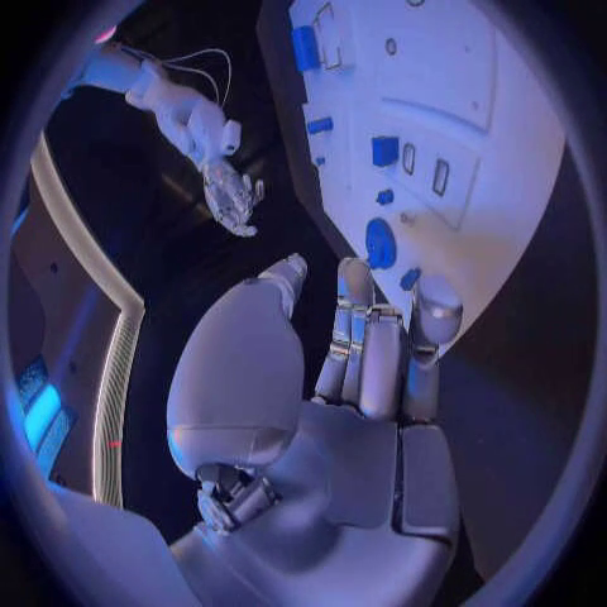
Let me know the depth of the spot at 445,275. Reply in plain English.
The spot at 445,275 is at a depth of 13.5 cm.
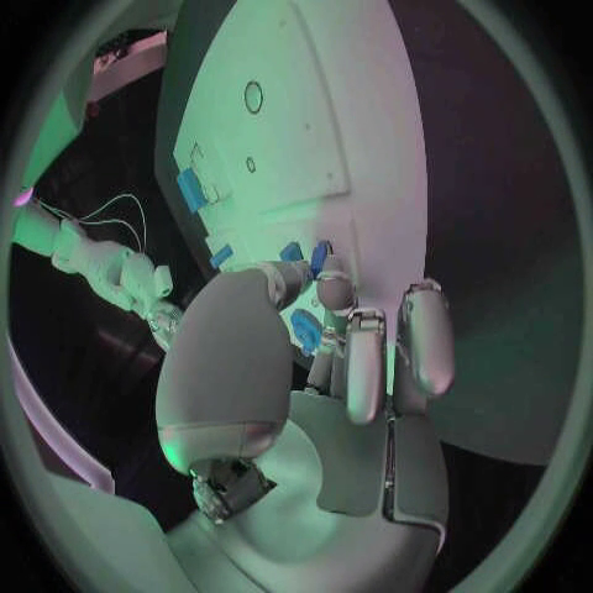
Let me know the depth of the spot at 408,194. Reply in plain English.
The spot at 408,194 is at a depth of 7.9 cm.
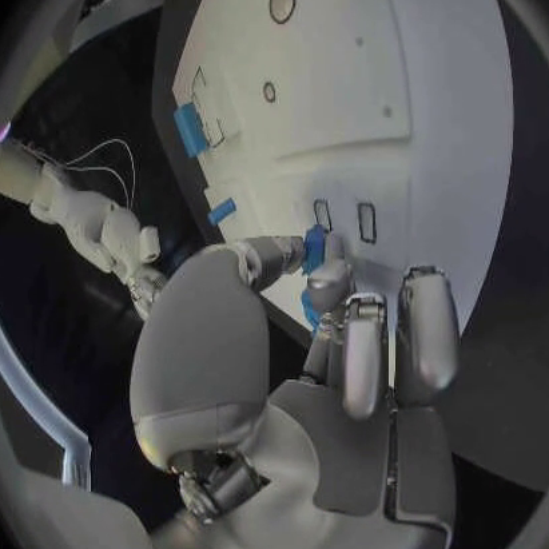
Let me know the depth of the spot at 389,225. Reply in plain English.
The spot at 389,225 is at a depth of 9.4 cm.
